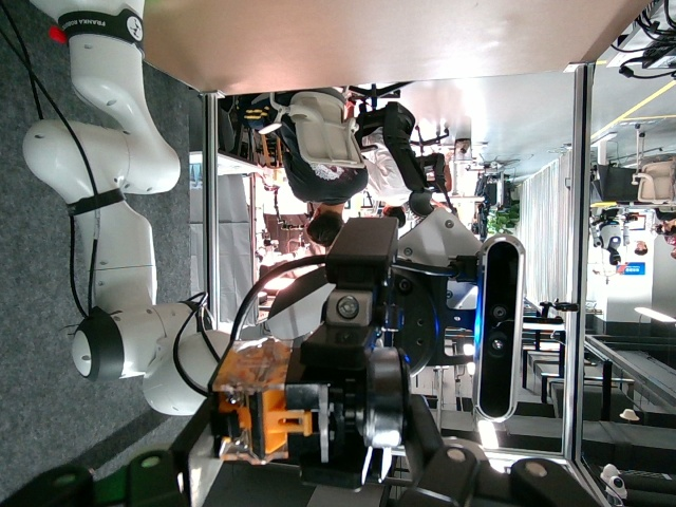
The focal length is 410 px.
* **camera depth of the point at column 594, row 67:** 115.8 cm
* **depth to the point at column 509, row 24:** 93.2 cm
* **camera-to-point at column 189, row 216 distance:** 148.0 cm
* **less depth (the point at column 322, row 102 vs the point at column 173, row 98):** the point at column 173, row 98
* **the point at column 451, row 254 camera distance:** 32.3 cm
* **distance from camera to the point at column 127, row 119:** 70.4 cm
* **distance from the point at column 594, row 67 to the point at column 509, row 24:** 40.5 cm
